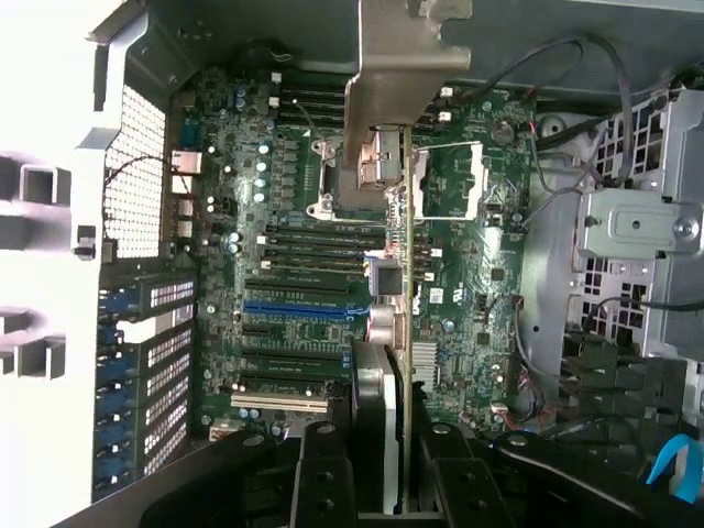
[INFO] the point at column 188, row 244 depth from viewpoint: 0.376m
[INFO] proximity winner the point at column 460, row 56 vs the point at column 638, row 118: The point at column 460, row 56
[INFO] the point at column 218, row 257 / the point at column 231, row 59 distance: 0.168m
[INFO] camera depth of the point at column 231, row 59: 0.363m
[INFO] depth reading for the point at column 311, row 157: 0.378m
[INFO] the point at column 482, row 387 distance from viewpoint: 0.391m
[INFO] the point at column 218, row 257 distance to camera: 0.381m
